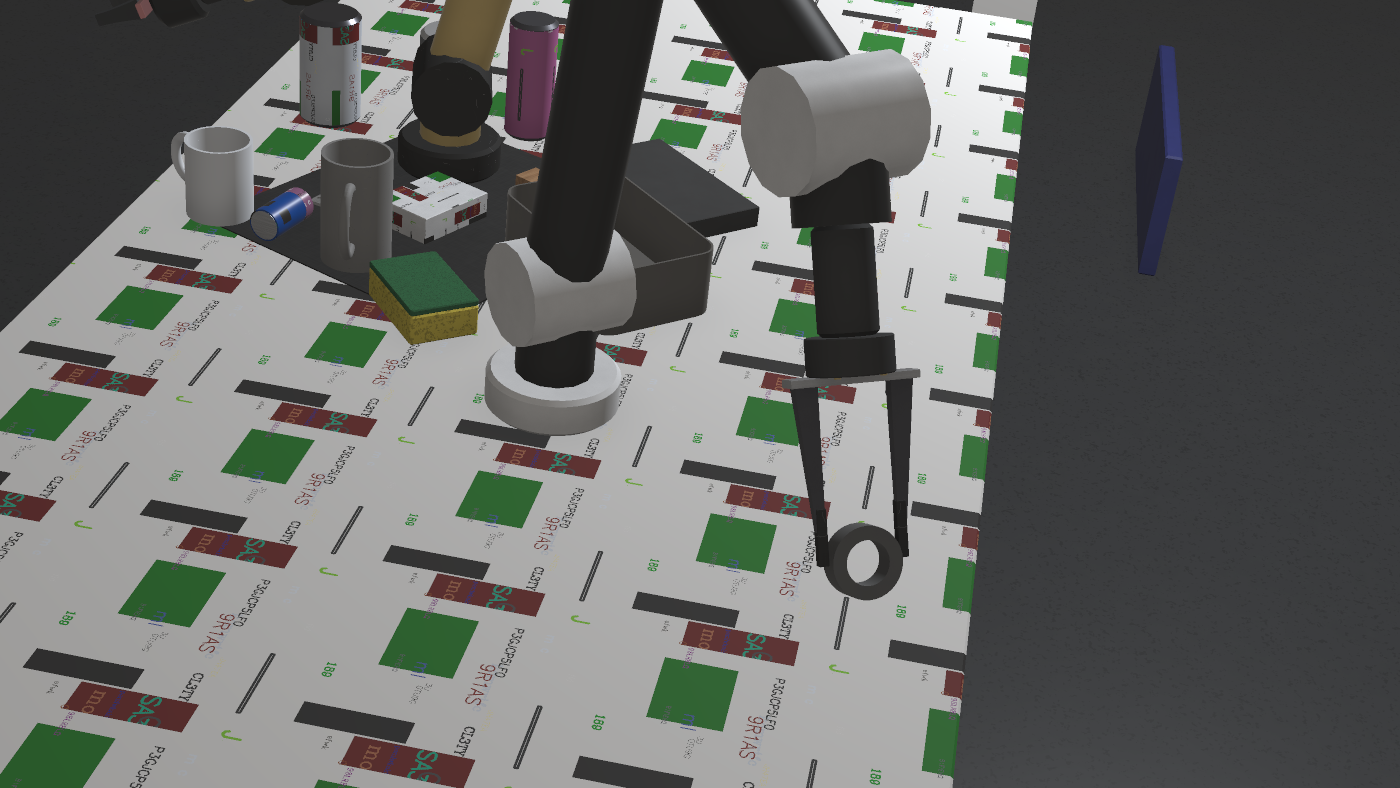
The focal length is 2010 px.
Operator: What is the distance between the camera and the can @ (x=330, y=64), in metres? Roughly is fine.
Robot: 2.2 m
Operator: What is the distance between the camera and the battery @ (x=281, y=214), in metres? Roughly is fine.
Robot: 1.9 m
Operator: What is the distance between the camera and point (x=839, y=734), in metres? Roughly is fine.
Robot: 1.4 m
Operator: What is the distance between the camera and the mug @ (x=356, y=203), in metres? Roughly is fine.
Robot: 1.9 m
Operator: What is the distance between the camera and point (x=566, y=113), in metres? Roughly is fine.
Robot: 1.6 m
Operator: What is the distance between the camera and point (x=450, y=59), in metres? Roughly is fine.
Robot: 2.0 m
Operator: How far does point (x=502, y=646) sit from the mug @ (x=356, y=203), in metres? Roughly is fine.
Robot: 0.6 m
